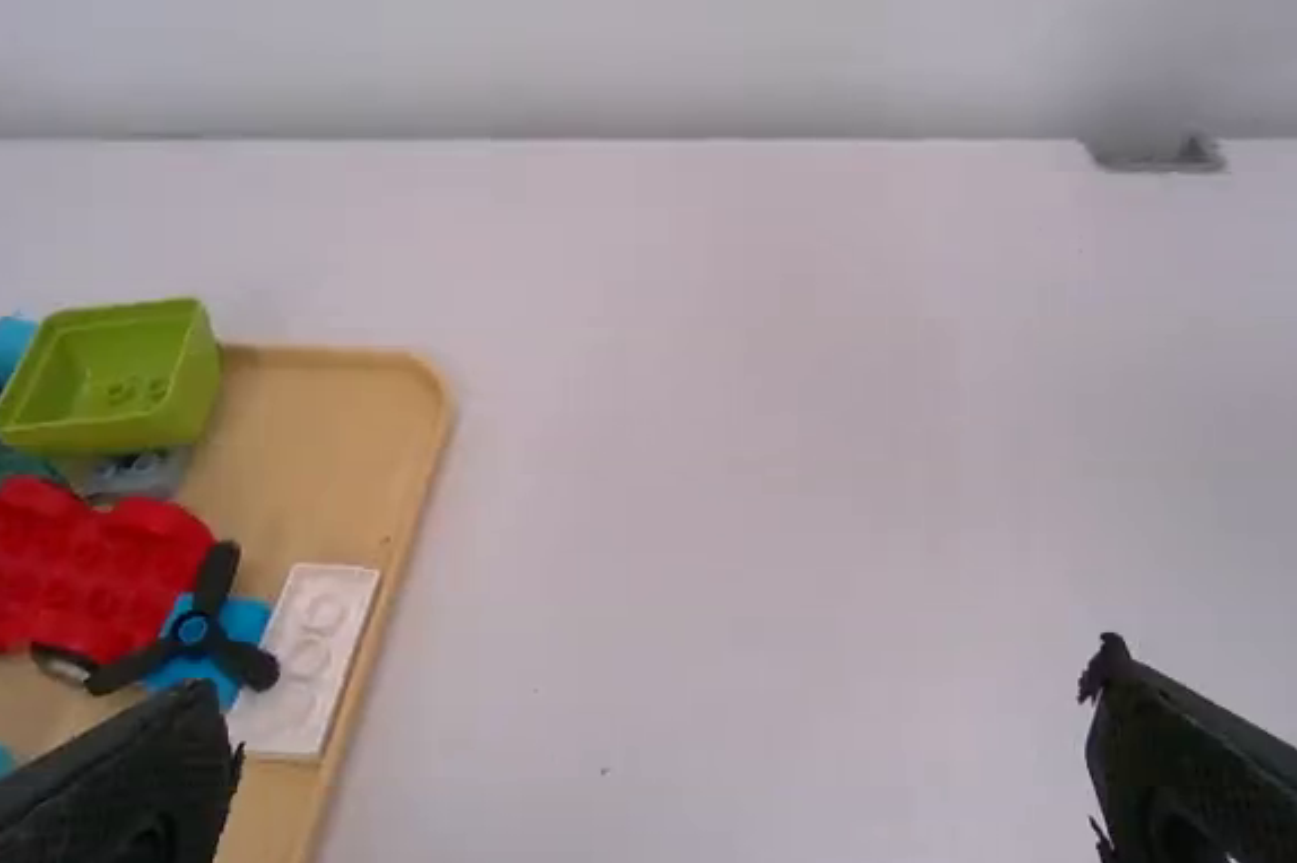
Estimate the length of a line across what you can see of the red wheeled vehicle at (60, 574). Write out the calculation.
Actual span ≈ 6.2 cm
Opposite edges: (43, 670), (75, 495)
Apparent span = √((75 − 43)² + (670 − 495)²) = 178 px
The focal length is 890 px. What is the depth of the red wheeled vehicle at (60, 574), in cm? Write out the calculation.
Depth = focal length × actual span / apparent span = 890 × 6.2 / 178 = 31.0 cm
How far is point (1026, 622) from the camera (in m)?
0.30
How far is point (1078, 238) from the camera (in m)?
0.43
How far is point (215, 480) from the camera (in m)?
0.35
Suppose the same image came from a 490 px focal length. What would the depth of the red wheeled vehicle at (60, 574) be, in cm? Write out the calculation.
Depth = focal length × actual span / apparent span = 490 × 6.2 / 178 = 17.1 cm
